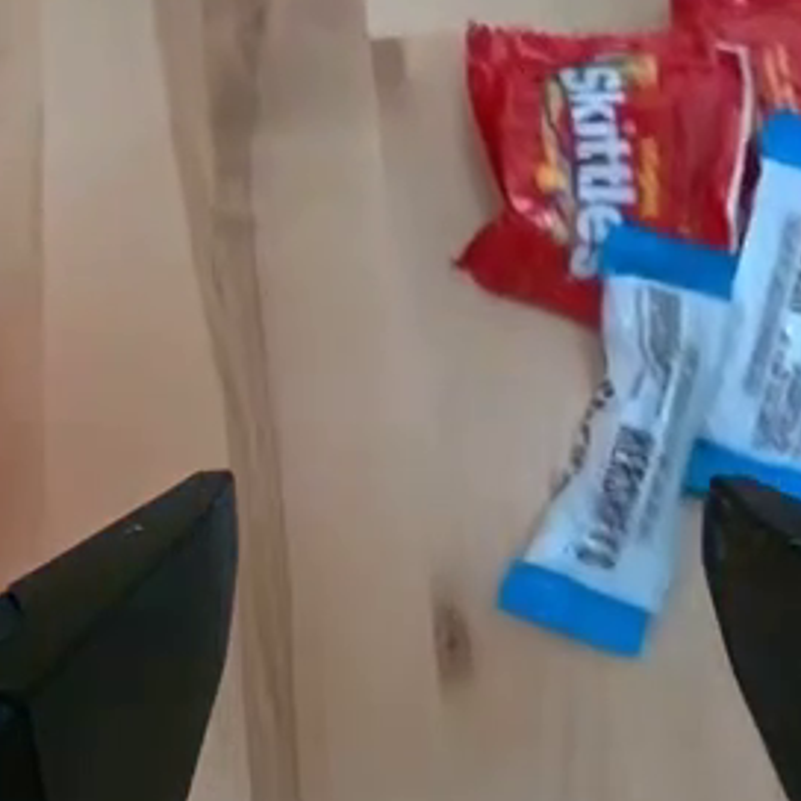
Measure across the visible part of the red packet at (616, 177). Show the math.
Physical size ≈ 6.0 cm
Edge pixels: (492, 174), (739, 181)
Size in the image = √((739 − 492)² + (181 − 174)²) = 247 px
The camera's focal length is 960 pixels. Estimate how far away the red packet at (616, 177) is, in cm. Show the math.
Depth = focal length × physical size / size in the image = 960 × 6.0 / 247 = 23.3 cm
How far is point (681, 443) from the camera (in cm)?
20.8
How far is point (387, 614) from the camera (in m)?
0.220
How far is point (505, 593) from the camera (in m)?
0.212
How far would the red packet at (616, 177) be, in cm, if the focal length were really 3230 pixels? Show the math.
Depth = focal length × physical size / size in the image = 3230 × 6.0 / 247 = 78.5 cm
